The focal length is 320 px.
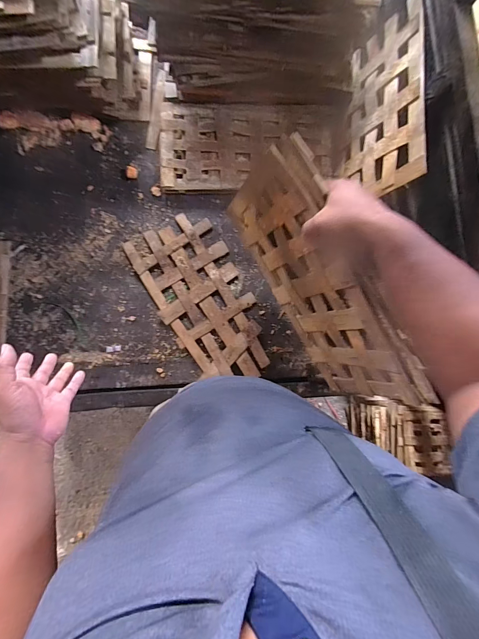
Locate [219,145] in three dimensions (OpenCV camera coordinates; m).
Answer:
(-0.052, -0.458, 0.820)

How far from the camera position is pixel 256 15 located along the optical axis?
0.67 metres

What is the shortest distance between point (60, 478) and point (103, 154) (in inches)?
49.27

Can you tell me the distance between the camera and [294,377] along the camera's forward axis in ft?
2.67

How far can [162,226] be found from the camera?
80.7cm

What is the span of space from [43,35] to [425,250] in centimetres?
73.4

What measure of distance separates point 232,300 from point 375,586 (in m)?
0.67

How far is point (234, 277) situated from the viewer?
0.81 metres

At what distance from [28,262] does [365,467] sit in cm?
84.3

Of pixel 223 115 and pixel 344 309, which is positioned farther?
pixel 223 115

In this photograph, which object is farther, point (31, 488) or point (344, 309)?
point (344, 309)

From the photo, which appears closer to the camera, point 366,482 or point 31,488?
point 366,482

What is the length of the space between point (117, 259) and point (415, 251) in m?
0.67

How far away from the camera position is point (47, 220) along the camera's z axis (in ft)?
2.54

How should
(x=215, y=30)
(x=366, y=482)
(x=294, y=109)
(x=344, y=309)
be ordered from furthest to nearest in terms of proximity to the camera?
(x=294, y=109) > (x=215, y=30) > (x=344, y=309) > (x=366, y=482)

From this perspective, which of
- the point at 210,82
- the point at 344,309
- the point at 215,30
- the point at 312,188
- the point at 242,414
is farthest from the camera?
the point at 210,82

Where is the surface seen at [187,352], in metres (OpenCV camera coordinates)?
(-0.128, 0.079, 0.776)

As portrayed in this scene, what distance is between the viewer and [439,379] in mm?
363

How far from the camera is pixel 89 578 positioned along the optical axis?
0.713 ft

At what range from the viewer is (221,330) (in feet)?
2.57

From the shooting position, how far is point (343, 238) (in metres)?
0.43

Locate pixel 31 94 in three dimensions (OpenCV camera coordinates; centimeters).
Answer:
(-49.4, -53.5, 73.1)

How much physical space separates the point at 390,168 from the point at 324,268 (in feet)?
1.19
